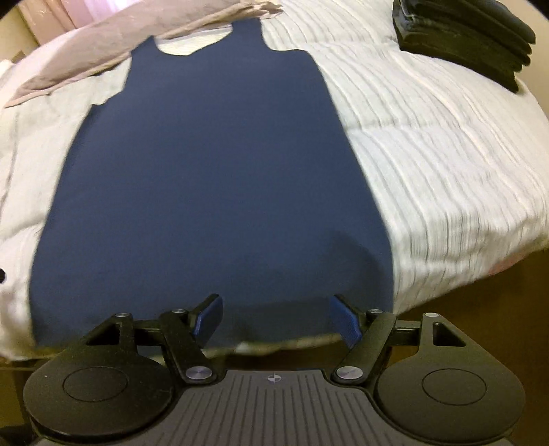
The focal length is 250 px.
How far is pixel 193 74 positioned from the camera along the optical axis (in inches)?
14.10

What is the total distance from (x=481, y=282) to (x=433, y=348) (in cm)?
105.5

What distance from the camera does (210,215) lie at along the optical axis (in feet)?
0.826

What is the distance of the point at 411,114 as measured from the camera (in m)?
0.299

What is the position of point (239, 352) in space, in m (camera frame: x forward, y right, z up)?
(0.236, -0.028, -0.110)

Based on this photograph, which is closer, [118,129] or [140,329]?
[140,329]

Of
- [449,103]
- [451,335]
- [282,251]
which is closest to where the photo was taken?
[451,335]

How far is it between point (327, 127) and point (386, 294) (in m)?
0.201

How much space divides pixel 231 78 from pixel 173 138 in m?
0.142

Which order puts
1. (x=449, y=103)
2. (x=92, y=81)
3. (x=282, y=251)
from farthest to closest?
(x=92, y=81) → (x=449, y=103) → (x=282, y=251)

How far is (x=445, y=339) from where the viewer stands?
71 millimetres

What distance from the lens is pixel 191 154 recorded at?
0.938 feet

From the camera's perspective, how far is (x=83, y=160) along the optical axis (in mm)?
311

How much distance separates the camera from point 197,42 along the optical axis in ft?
1.370

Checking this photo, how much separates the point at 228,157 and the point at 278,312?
0.173 metres

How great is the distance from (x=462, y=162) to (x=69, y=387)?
404mm

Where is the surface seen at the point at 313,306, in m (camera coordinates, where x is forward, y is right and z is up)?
(0.226, 0.041, -0.060)

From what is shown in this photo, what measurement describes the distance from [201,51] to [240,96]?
206 mm

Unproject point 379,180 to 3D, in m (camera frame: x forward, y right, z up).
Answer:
(0.252, 0.118, 0.063)

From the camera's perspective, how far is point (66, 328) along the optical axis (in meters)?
0.222

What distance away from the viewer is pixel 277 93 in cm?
31.8

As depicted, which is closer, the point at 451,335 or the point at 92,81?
the point at 451,335
